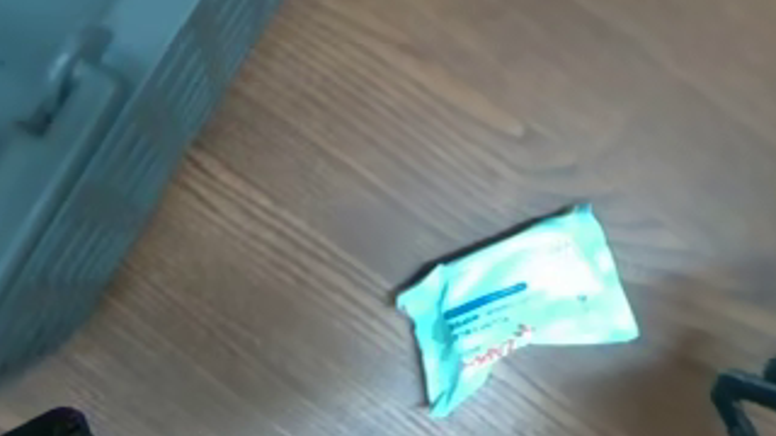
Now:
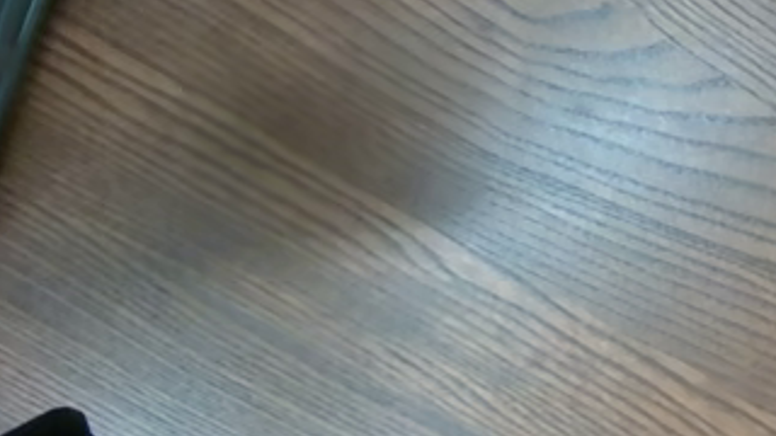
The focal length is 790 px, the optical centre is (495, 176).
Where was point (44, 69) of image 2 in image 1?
[175, 181]
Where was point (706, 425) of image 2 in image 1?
out of view
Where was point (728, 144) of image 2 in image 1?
[660, 268]
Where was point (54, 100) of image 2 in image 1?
[176, 203]
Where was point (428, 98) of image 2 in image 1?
[448, 221]
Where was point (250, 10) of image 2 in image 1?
[328, 150]
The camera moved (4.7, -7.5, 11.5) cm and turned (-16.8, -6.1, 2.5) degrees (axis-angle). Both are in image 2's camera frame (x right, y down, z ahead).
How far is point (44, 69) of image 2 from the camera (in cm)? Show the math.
In image 1: (175, 181)
Lens distortion: small
Without the rotation = (175, 181) rotated by (16.8, 6.1, -2.5) degrees = (255, -40)
Disparity in x = 255 - 44 = 211 px
Pixels from centre = 255 - 495 = -240 px
Depth = (focal length * move right - pixels from centre * move ahead) / disparity = (790 * 4.7 - (-240) * 11.5) / 211 = (3713 - (-2760)) / 211 = 6473 / 211 = 30.7 cm
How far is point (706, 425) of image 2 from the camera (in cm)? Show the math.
In image 1: out of view, so can't triangulate
Depth by eye ~ 36.4 cm
